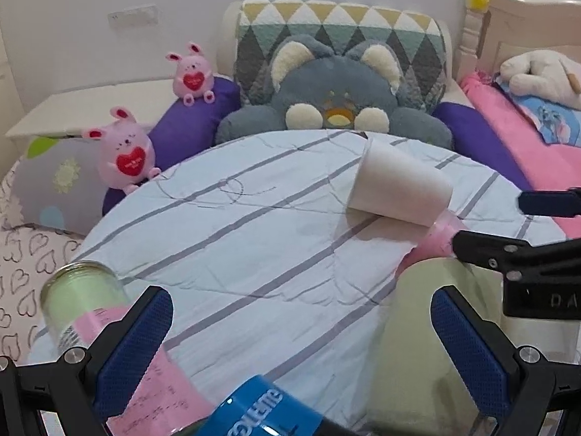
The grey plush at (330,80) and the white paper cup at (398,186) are 603 millimeters apart.
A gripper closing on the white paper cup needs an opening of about 56 millimeters.
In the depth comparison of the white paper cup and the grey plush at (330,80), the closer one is the white paper cup.
